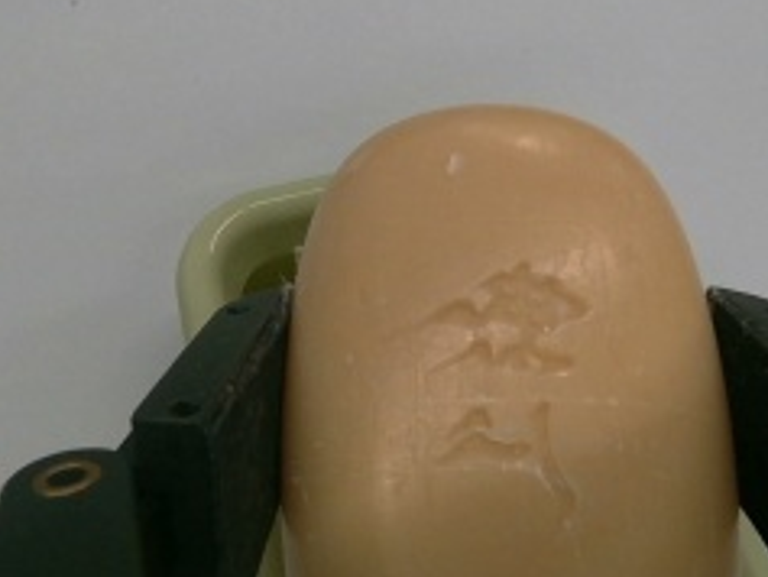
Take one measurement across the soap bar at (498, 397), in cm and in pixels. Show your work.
Real size ≈ 5.4 cm
Opposite edges: (286, 397), (724, 397)
Apparent size = 724 - 286 = 438 px
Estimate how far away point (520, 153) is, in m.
0.092
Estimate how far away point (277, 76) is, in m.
0.198
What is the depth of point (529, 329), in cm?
8.1
